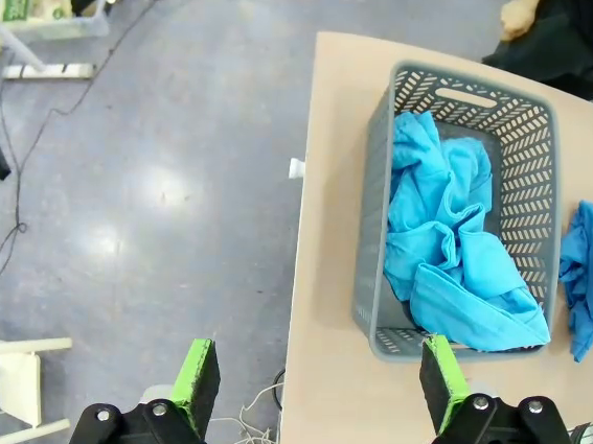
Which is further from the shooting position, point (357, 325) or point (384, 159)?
point (357, 325)

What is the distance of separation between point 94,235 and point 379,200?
1.236 m

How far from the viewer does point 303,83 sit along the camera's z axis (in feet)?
4.480

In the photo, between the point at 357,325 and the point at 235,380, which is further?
the point at 235,380

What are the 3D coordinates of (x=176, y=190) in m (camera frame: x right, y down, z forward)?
(-0.429, -0.112, 1.306)

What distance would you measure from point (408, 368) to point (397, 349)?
13.0 centimetres

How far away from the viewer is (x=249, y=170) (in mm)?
1326

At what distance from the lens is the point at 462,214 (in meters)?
0.387

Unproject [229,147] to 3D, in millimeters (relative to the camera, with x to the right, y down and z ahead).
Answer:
(-240, -266, 1328)

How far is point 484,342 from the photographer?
355 millimetres

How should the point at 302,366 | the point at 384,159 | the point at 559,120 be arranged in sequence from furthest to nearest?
1. the point at 559,120
2. the point at 302,366
3. the point at 384,159

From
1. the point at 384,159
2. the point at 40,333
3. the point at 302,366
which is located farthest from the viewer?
the point at 40,333

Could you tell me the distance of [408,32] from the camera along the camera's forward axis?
1421mm

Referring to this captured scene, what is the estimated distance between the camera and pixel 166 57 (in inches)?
52.96

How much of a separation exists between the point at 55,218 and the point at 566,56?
167.6 centimetres

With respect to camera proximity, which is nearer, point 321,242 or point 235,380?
point 321,242

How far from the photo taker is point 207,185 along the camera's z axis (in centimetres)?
131.4

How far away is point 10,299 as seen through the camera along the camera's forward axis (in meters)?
1.230

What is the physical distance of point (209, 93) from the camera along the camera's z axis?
134.1cm

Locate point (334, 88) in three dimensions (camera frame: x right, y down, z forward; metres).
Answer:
(0.049, -0.176, 0.477)

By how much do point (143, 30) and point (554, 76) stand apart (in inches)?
57.82

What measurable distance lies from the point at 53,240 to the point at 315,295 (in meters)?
1.257

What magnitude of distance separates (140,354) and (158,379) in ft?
0.369
